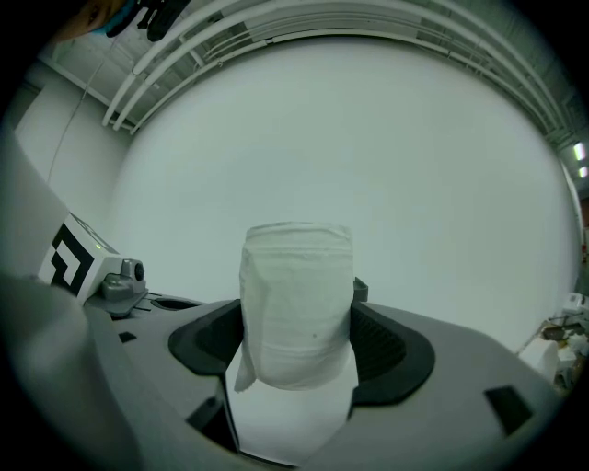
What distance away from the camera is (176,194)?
16.43 inches

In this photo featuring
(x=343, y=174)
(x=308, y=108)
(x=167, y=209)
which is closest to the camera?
(x=343, y=174)

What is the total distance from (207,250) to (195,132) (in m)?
0.570

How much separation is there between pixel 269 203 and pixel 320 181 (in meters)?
0.131

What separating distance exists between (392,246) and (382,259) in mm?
35

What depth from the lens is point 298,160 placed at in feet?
1.068

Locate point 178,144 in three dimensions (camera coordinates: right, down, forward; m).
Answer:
(-0.577, -0.437, 0.488)

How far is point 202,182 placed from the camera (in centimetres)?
39.1

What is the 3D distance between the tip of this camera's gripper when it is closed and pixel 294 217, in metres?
0.216

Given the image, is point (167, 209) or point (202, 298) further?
point (167, 209)

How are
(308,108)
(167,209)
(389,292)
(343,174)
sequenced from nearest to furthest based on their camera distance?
(389,292), (343,174), (308,108), (167,209)

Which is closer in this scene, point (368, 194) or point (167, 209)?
point (368, 194)

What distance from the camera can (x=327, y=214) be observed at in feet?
0.950

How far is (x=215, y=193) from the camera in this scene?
0.367 m

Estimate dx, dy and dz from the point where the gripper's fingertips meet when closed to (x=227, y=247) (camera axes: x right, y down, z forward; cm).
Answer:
(-16.6, -1.7, 22.4)

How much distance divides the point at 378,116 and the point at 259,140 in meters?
0.362

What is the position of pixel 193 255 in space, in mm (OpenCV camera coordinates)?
(-301, 63, 354)

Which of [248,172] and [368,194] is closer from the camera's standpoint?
[368,194]

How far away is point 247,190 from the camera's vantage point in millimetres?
343

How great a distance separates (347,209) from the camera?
282mm

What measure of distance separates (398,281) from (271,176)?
0.374 metres

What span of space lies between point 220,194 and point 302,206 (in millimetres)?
244

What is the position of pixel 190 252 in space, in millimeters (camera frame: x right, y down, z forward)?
(-315, 56, 358)

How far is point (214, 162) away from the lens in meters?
0.392

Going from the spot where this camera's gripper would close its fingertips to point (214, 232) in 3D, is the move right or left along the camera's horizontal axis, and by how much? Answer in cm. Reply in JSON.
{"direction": "left", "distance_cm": 21.3}

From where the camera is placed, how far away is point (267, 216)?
0.318 m

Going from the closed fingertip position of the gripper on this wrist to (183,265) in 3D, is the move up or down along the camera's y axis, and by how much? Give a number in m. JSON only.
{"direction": "down", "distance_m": 0.046}
